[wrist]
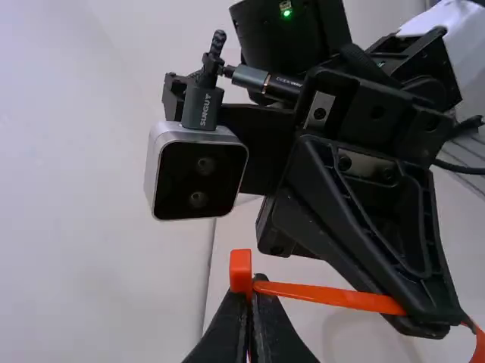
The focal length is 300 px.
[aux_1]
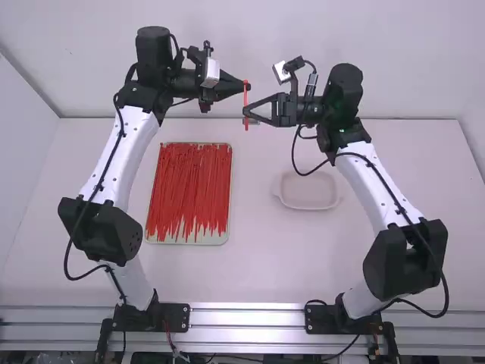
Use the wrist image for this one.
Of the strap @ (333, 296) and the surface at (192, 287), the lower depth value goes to the strap @ (333, 296).
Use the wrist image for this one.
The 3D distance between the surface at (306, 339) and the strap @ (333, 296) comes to 530 millimeters.
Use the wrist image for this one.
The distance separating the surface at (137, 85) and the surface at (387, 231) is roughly 855 millimeters.
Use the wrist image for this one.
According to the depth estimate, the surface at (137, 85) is 835 millimeters from the camera.
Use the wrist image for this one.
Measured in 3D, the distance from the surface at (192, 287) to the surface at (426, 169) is 679 millimeters.
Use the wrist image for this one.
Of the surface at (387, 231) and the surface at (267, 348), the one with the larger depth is the surface at (387, 231).
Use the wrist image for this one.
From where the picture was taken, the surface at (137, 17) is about 750 millimeters away.
